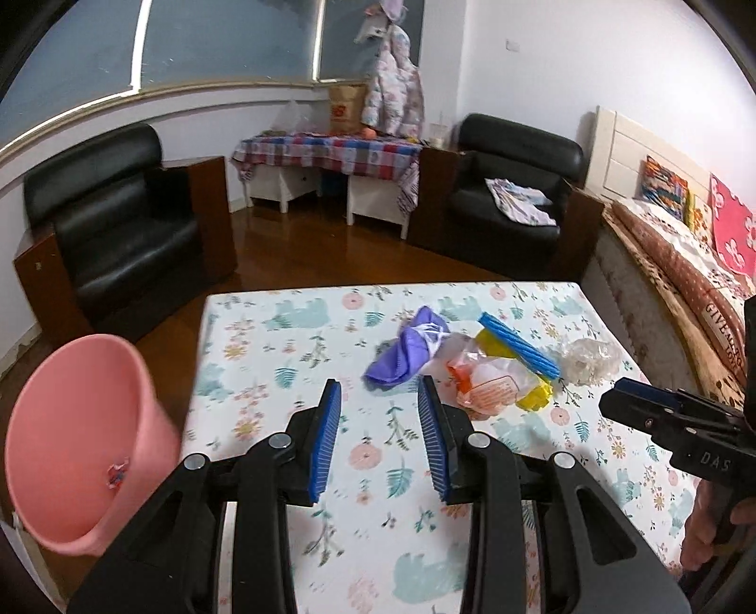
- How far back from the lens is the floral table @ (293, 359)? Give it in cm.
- approximately 25 centimeters
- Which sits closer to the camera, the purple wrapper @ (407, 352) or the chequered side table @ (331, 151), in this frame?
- the purple wrapper
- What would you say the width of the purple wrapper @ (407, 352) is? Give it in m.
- approximately 0.03 meters
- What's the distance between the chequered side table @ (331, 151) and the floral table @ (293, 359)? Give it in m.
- approximately 1.50 meters
